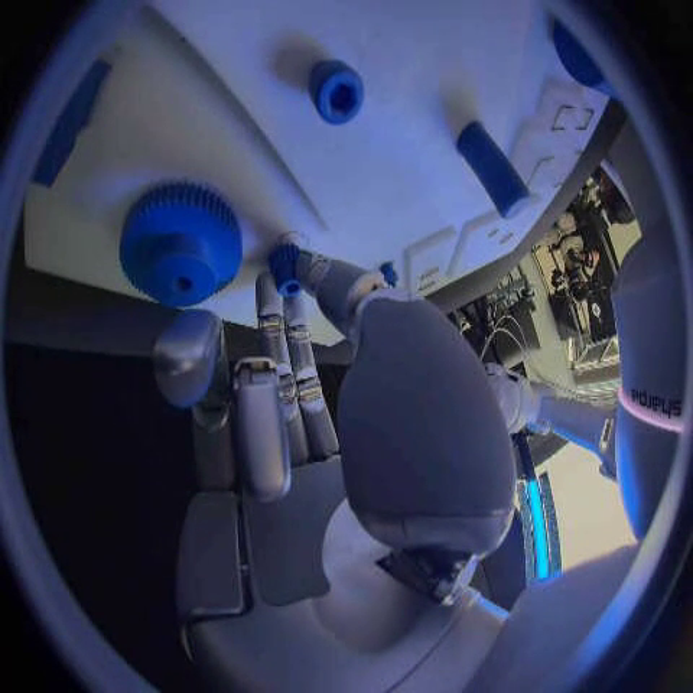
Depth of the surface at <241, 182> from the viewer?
roughly 6.5 centimetres
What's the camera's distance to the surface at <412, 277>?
roughly 21.8 centimetres
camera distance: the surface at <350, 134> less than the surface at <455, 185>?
yes
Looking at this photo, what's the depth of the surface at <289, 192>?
roughly 8.0 centimetres
